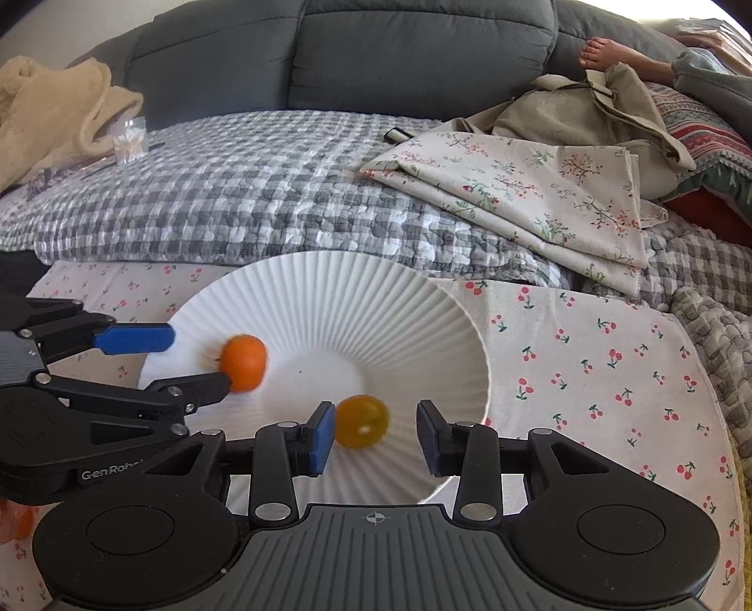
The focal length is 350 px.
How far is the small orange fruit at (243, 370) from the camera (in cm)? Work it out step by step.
True size ≈ 3.6 cm
Edge pixels: (243, 334), (243, 392)
Size in the image = 392 − 334 = 58 px
Depth = focal length × true size / size in the image = 350 × 3.6 / 58 = 21.7 cm
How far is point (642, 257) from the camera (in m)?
0.26
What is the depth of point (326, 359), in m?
0.24
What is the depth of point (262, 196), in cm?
33.4
